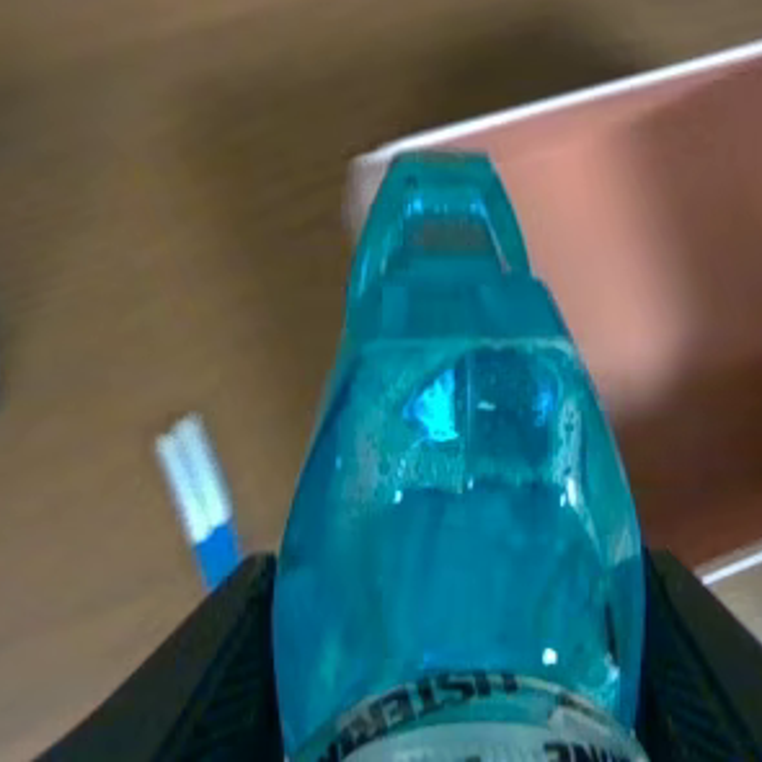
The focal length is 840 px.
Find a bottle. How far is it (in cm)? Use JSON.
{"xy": [455, 618], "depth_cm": 7.2}
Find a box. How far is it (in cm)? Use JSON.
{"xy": [690, 171], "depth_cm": 42.9}
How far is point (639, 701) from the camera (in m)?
0.085
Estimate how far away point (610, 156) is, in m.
0.423
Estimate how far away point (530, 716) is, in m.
0.065
